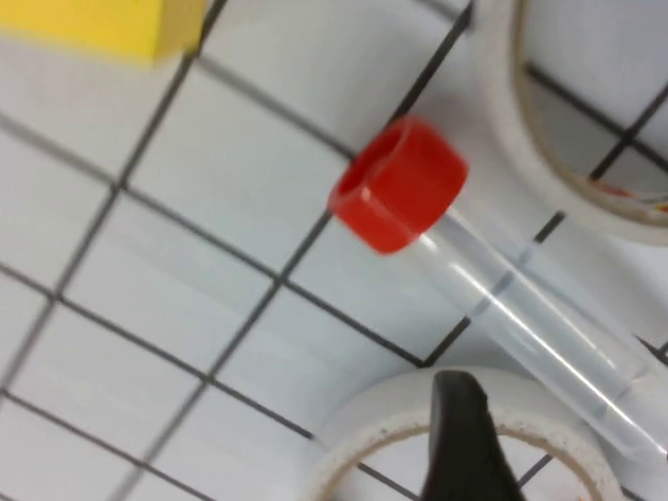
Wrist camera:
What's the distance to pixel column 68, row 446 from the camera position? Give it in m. That's 0.190 m.
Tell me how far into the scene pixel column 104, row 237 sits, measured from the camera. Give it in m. Pixel column 104, row 237 sits about 0.164 m away.
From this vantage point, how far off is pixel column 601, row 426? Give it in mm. It's about 180 mm away.
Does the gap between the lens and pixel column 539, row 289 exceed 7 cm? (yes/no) Yes
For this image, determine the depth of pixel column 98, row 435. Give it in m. I'd estimate 0.188 m.
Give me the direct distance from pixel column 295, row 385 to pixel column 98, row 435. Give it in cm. Around 6.1 cm, point to point.
